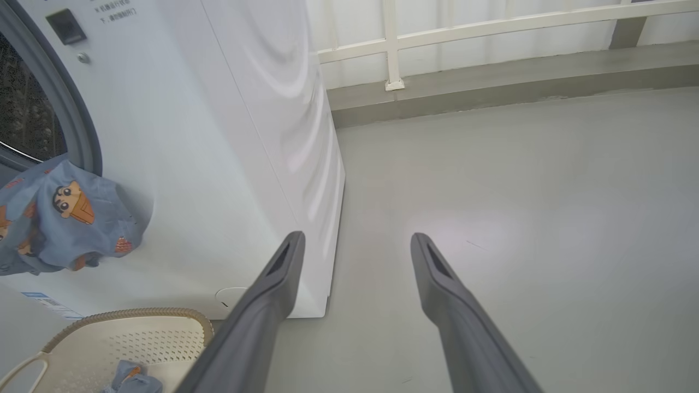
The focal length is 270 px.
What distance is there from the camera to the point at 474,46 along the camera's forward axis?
862mm

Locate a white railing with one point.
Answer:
(390, 43)

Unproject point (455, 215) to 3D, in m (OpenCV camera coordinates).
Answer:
(0.214, 0.041, 0.539)

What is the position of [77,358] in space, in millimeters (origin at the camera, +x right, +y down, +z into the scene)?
(-396, 237, 360)

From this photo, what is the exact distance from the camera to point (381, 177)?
671 millimetres

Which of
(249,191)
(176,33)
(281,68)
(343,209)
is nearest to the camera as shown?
(176,33)

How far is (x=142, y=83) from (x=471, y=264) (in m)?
0.49

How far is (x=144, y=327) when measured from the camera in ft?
1.21

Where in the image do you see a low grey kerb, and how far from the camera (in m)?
(491, 82), 0.803 m

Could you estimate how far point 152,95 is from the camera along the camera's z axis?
19.0cm

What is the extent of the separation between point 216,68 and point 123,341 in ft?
1.46

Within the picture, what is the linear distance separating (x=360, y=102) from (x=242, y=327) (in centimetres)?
86.1

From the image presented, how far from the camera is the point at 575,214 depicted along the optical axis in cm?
48.2

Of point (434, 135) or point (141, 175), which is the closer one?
point (141, 175)

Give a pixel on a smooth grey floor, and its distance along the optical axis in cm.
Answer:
[545, 164], 59.4 cm

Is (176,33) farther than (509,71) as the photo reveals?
No

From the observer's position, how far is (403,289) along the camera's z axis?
0.45 metres

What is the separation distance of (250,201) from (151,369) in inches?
15.60

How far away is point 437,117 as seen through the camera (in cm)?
83.2

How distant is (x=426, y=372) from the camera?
351 mm
